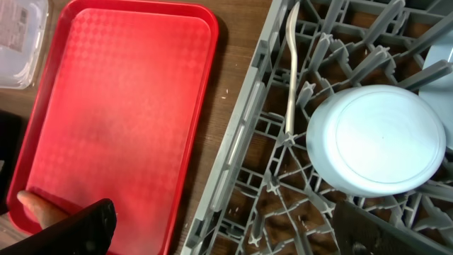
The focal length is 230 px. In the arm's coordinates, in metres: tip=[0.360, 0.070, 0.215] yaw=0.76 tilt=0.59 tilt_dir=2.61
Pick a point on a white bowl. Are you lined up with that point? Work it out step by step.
White bowl: at (376, 133)
Spot straight below the gripper: (254, 176)
Gap right in the picture ≈ 0.113 m
Gap up in the picture ≈ 0.045 m
Picture right, in the arm's axes = (cos(yaw), sin(yaw)) = (cos(0.76), sin(0.76)) = (0.725, 0.689)
Picture up, in the arm's axes = (-sin(yaw), cos(yaw)) = (-0.689, 0.725)
Move = gap right × picture right + gap up × picture up = 0.113 × (0.725, 0.689) + 0.045 × (-0.689, 0.725) = (0.051, 0.110) m
Goal = tip + move = (0.360, 0.070) + (0.051, 0.110) = (0.411, 0.180) m
Length of the move = √(0.051² + 0.110²) = 0.121 m
Lined up (within 0.02 m)? 0.121 ≥ 0.02, so no
